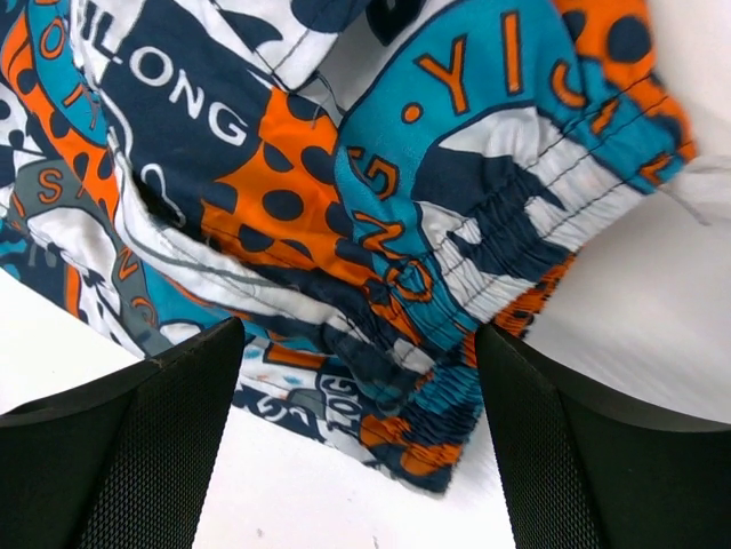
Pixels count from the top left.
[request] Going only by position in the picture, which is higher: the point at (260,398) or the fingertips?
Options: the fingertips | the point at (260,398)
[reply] the fingertips
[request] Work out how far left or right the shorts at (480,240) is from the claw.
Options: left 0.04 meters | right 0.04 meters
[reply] right 0.04 meters
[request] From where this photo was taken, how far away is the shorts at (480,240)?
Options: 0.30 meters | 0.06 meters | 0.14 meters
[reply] 0.14 meters
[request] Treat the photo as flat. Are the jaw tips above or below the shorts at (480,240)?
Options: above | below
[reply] below
